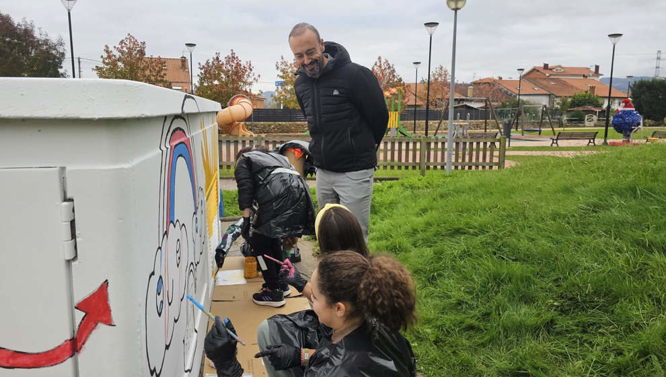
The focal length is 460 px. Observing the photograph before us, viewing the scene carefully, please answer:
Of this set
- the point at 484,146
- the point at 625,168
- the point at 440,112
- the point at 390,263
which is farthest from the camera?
the point at 440,112

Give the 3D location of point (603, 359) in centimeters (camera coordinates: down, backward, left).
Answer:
(91, -244, -143)

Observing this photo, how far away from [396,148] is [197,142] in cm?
1448

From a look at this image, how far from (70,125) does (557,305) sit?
2856 mm

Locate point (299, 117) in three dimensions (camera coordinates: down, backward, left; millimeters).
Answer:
(-5996, -39000, 2813)

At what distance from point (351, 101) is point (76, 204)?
2371mm

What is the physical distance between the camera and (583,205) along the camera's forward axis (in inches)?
152

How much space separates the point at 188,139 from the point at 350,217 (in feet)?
3.04

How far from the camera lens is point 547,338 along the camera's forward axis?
8.87 ft

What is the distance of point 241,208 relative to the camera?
345cm

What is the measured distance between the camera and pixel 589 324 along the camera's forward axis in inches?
107

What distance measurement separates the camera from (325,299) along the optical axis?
167cm

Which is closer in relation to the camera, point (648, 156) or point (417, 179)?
point (648, 156)

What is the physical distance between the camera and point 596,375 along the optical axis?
7.75ft

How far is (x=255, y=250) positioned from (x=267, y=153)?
77 cm

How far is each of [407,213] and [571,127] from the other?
42.9 m

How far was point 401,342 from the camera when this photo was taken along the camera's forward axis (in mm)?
1643

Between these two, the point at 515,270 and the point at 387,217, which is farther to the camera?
the point at 387,217

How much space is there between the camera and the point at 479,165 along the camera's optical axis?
432 inches

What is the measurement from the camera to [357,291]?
63.7 inches

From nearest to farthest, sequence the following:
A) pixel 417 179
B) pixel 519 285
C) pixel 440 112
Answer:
pixel 519 285, pixel 417 179, pixel 440 112

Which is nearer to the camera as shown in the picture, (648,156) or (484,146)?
(648,156)

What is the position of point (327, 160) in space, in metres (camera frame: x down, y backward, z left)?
(-0.20, -3.31, 0.04)
